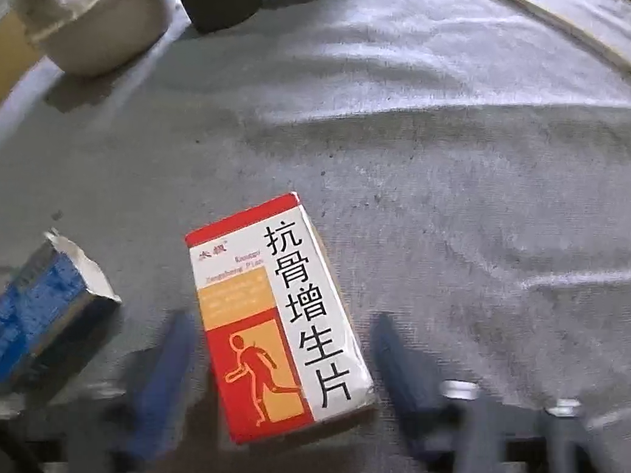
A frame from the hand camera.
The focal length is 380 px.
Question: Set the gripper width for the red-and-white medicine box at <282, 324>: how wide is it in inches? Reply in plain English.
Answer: About 1.8 inches, judging by the image.

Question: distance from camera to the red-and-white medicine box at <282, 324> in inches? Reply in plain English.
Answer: It's 4.5 inches away.

